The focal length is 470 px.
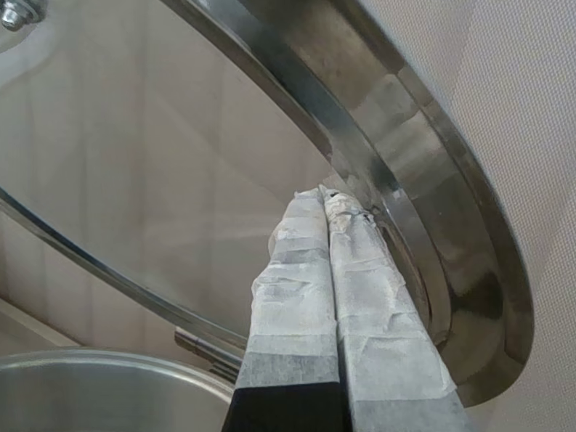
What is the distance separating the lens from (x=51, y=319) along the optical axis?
0.525 metres

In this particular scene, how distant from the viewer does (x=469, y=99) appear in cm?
26.3

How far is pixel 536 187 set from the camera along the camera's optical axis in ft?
0.843

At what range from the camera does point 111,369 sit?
337 mm

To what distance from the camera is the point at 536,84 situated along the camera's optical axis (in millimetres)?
246

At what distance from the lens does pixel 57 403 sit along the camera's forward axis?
1.091 ft

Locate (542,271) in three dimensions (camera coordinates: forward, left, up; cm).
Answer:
(26.5, -14.6, -3.2)

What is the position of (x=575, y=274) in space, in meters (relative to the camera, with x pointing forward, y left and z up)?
(0.257, -0.161, -0.033)

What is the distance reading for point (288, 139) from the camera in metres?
0.326

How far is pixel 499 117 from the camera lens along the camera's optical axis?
10.15 inches

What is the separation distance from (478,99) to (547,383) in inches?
6.91

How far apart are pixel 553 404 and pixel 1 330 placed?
1.796 ft

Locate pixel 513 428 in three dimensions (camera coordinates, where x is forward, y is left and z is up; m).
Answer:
(0.291, -0.144, -0.136)

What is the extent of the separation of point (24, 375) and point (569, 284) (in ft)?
1.170

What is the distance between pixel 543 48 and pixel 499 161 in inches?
2.44

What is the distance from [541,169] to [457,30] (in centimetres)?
9.0

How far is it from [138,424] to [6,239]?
0.314m

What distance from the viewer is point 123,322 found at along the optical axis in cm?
46.8
